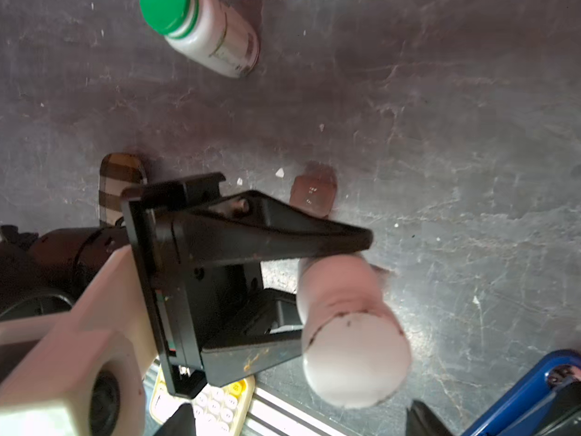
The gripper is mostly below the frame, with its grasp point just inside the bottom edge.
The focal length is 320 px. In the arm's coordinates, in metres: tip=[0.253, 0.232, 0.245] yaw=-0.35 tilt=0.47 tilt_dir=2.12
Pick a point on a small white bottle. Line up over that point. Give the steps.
Small white bottle: at (353, 351)
Where the gripper would land: (380, 257)
Offset right in the picture ≈ 0.017 m (measured in the arm's xy plane; from this camera angle, the point appears left of the landing spot)
Offset up in the picture ≈ 0.023 m (measured in the arm's xy plane; from this camera angle, the point appears below the landing spot)
Picture right, in the arm's axes = (cos(yaw), sin(yaw)) = (cos(-0.35), sin(-0.35)) = (0.939, -0.343)
Picture up, in the arm's axes = (-sin(yaw), cos(yaw)) = (0.343, 0.939)
Move = offset right · picture right + offset up · picture up = 0.017 · (0.939, -0.343) + 0.023 · (0.343, 0.939) = (0.024, 0.016) m
New position = tip + move = (0.253, 0.232) + (0.024, 0.016) = (0.277, 0.248) m
Length of the move = √(0.024² + 0.016²) = 0.029 m
Lined up to begin with (within 0.02 m)? 0.029 ≥ 0.02, so no
